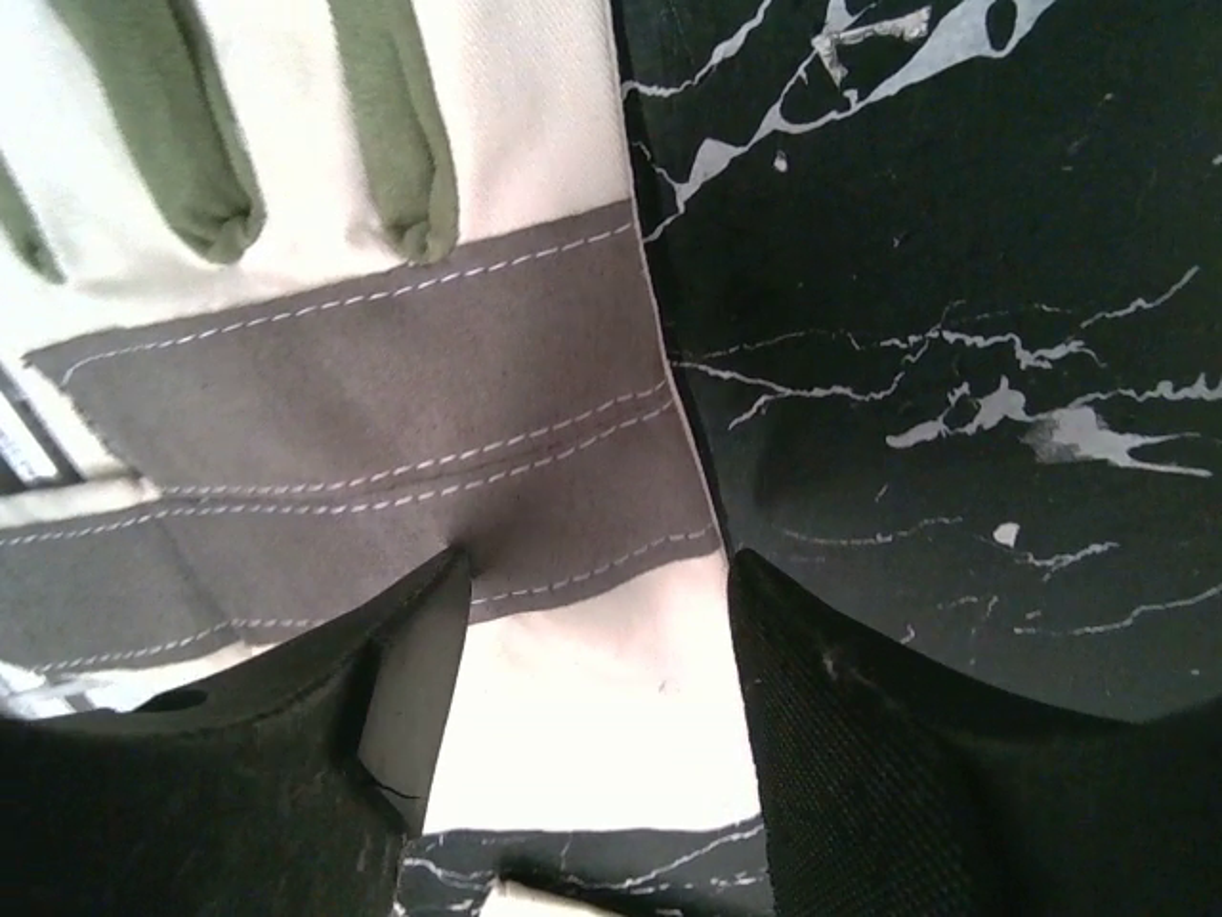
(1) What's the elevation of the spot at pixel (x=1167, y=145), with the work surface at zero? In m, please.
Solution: 0.000 m
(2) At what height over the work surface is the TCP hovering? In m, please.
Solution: 0.018 m
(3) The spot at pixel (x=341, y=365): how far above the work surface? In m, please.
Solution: 0.016 m
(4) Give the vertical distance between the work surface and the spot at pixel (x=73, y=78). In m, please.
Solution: 0.017 m
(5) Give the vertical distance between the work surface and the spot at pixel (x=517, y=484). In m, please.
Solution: 0.018 m
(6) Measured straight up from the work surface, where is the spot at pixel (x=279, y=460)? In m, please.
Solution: 0.018 m
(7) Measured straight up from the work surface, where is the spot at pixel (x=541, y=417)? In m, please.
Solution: 0.015 m
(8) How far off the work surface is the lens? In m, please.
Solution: 0.138 m
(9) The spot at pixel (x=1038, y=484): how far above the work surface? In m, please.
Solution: 0.000 m
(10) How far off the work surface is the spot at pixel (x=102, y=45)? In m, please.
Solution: 0.017 m
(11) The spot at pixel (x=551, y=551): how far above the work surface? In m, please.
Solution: 0.016 m
